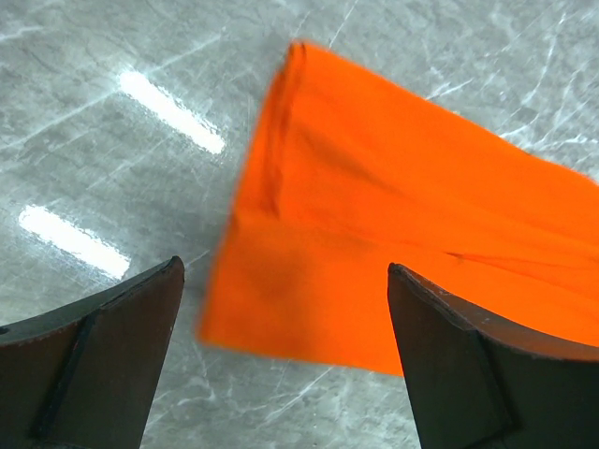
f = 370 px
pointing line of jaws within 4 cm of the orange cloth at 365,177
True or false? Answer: False.
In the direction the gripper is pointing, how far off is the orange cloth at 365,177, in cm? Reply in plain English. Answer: About 10.9 cm, forward only.
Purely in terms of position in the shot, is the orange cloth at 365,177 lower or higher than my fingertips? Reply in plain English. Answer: The orange cloth at 365,177 is higher in the shot.
